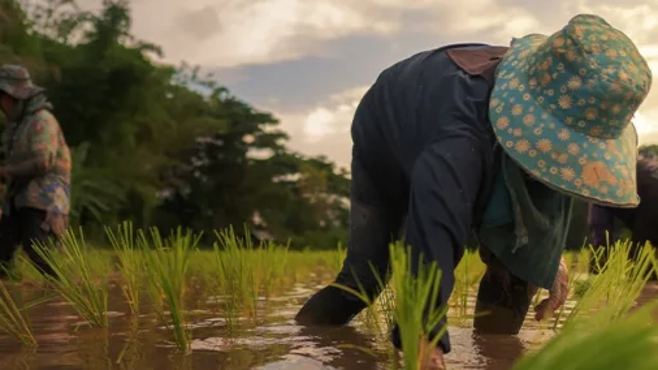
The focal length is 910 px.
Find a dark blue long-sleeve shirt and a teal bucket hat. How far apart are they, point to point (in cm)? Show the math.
Dark blue long-sleeve shirt: at (431, 151), depth ≈ 170.5 cm
Teal bucket hat: at (574, 110), depth ≈ 163.9 cm
Difference across the image ≈ 25.7 cm
Depth difference = 170.5 - 163.9 = 6.6 cm
Straight-line distance = √(difference across the image² + depth difference²) = √(25.7² + 6.6²) = 26.5 cm
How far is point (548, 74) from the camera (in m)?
1.65
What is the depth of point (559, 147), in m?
1.65
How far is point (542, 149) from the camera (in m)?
1.65
